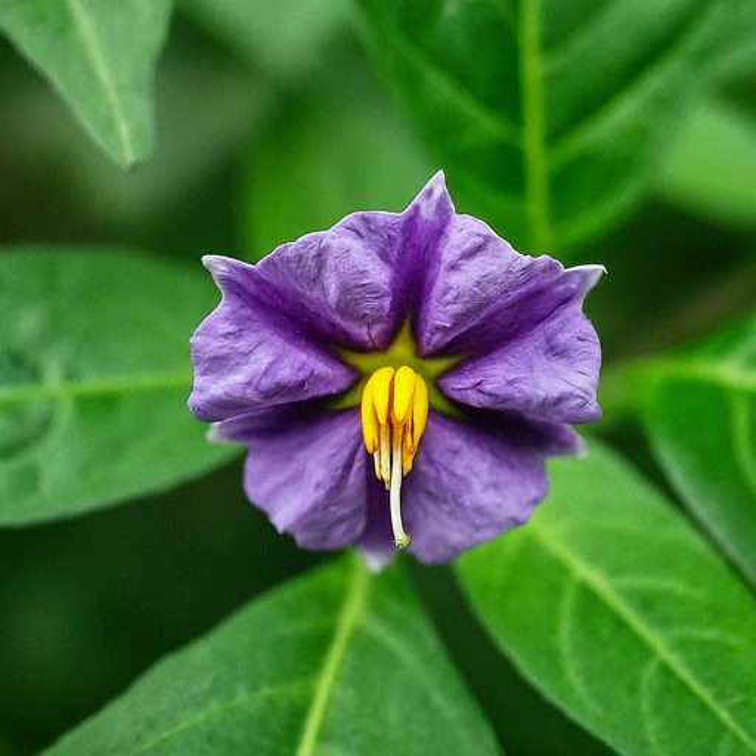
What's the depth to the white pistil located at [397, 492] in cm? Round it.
Seen from the camera, the white pistil located at [397, 492] lies at a depth of 10 centimetres.
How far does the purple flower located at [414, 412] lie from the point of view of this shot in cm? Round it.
The camera sees the purple flower located at [414, 412] at a depth of 10 centimetres.
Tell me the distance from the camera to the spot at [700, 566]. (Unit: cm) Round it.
The distance from the camera to the spot at [700, 566] is 12 centimetres.
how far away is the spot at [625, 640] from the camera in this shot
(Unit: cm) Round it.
Looking through the camera, the spot at [625, 640] is about 11 centimetres away.
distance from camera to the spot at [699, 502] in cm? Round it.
The depth of the spot at [699, 502] is 12 centimetres.
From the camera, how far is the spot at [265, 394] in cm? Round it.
The camera sees the spot at [265, 394] at a depth of 10 centimetres.
